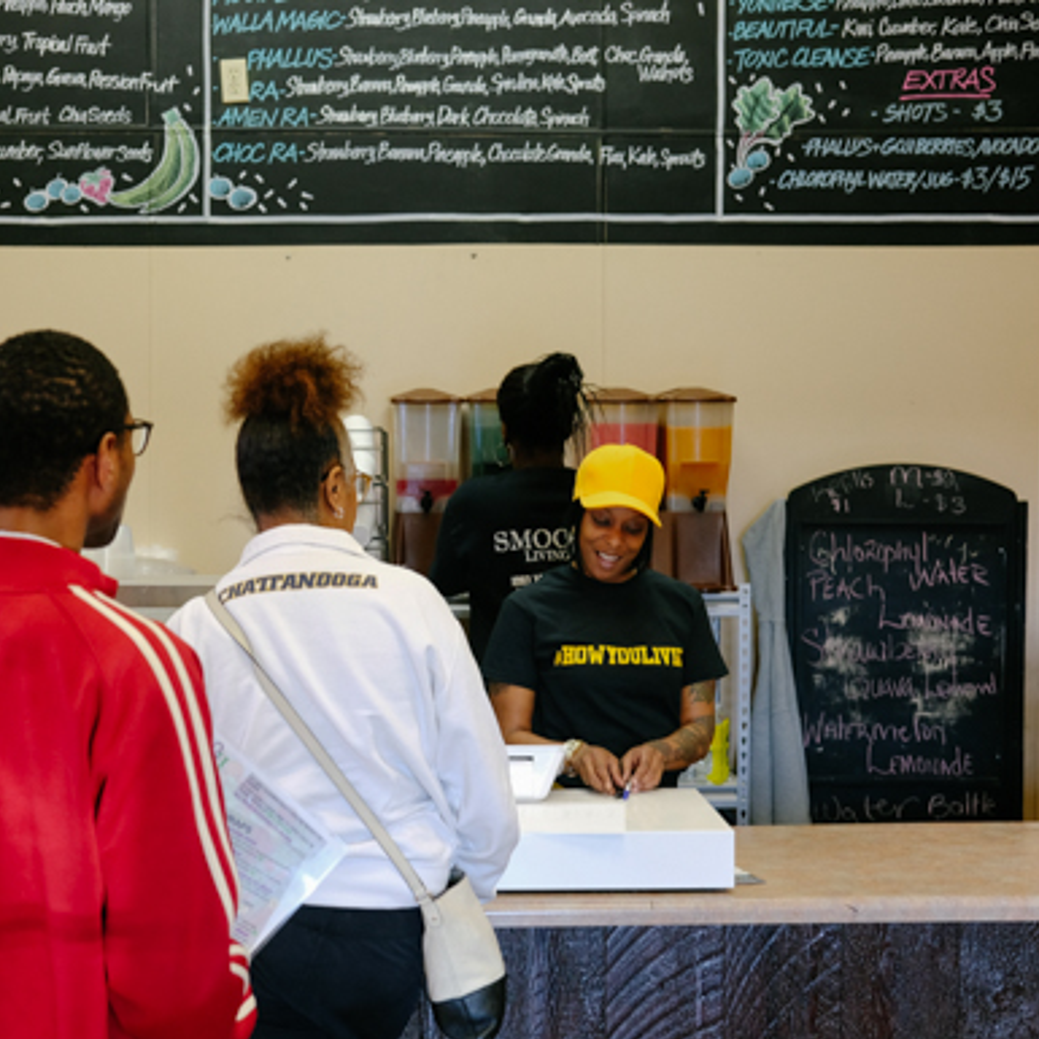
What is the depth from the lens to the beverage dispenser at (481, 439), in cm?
393.9
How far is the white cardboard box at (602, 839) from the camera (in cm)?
217.0
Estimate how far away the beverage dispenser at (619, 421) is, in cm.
396.7
